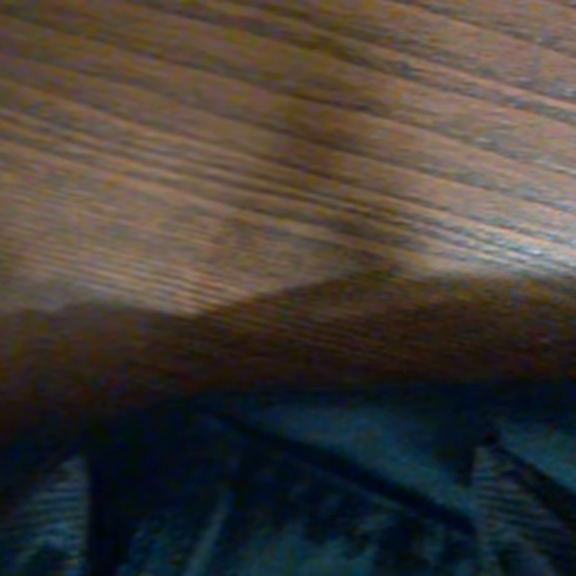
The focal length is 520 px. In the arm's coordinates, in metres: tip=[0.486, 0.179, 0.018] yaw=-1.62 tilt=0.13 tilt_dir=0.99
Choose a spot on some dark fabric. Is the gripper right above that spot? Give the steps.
Dark fabric: at (300, 496)
Going straight down, the gripper lands at: (280, 463)
Offset right in the image ≈ 0.004 m
Offset up in the image ≈ -0.006 m
Image right, in the arm's axes = (cos(yaw), sin(yaw)) = (cos(-1.62), sin(-1.62)) = (-0.049, -0.999)
Image up, in the arm's axes = (-sin(yaw), cos(yaw)) = (0.999, -0.049)
Move = offset right × image right + offset up × image up = 0.004 × (-0.049, -0.999) + (-0.006) × (0.999, -0.049) = (-0.006, -0.004) m
Target = tip + move = (0.486, 0.179) + (-0.006, -0.004) = (0.480, 0.175) m
Distance to move = √((-0.006)² + (-0.004)²) = 0.007 m
Lined up (within 0.02 m)? 0.007 < 0.02, so yes
